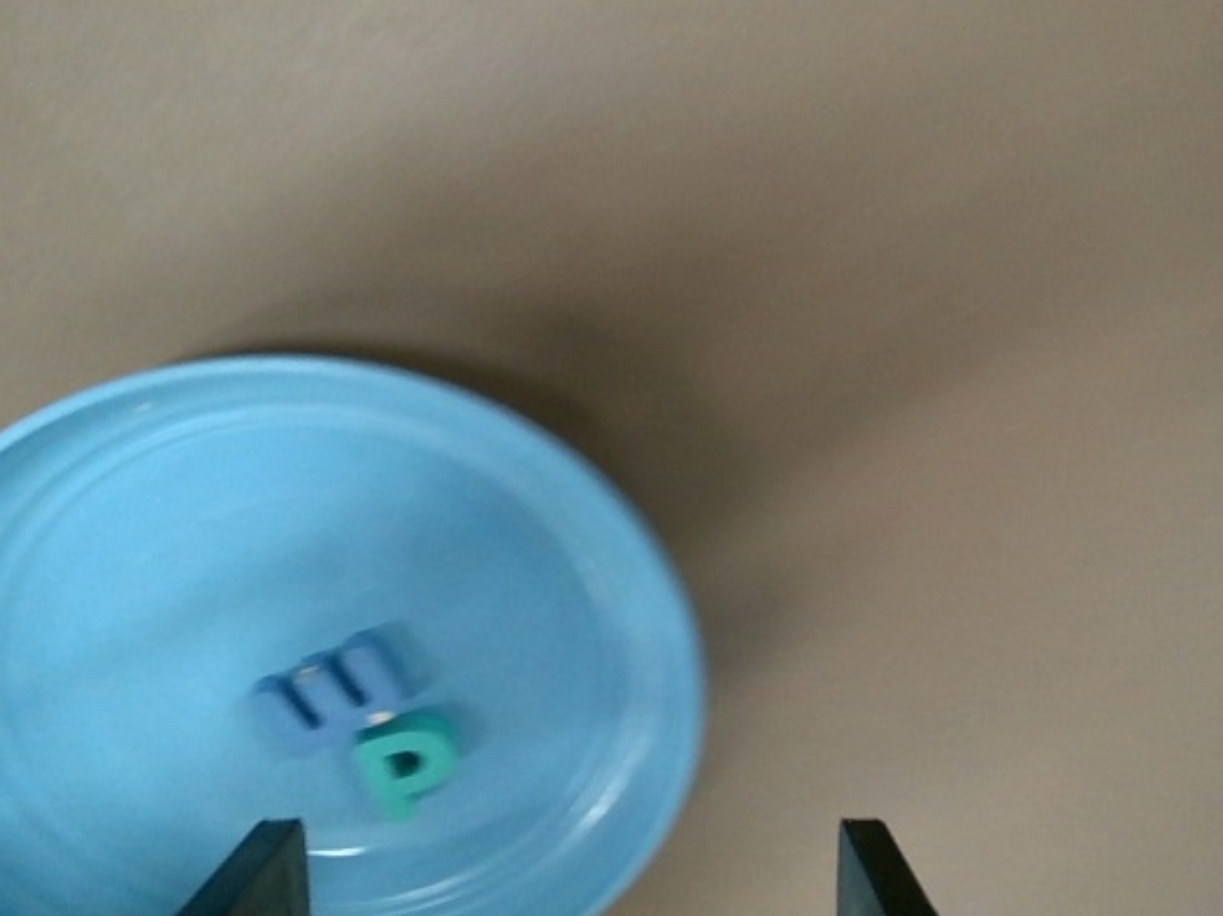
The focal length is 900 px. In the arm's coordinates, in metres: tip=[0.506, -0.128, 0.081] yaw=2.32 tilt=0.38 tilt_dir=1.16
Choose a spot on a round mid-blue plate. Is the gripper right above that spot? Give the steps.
Round mid-blue plate: at (117, 514)
Where the gripper would land: (541, 604)
Offset right in the image ≈ -0.098 m
Offset up in the image ≈ 0.036 m
Image right, in the arm's axes = (cos(yaw), sin(yaw)) = (cos(2.32), sin(2.32)) = (-0.681, 0.732)
Image up, in the arm's axes = (-sin(yaw), cos(yaw)) = (-0.732, -0.681)
Move = offset right × image right + offset up × image up = -0.098 × (-0.681, 0.732) + 0.036 × (-0.732, -0.681) = (0.040, -0.096) m
Target = tip + move = (0.506, -0.128) + (0.040, -0.096) = (0.546, -0.224) m
Length of the move = √(0.040² + (-0.096)²) = 0.104 m
Lined up (within 0.02 m)? 0.104 ≥ 0.02, so no
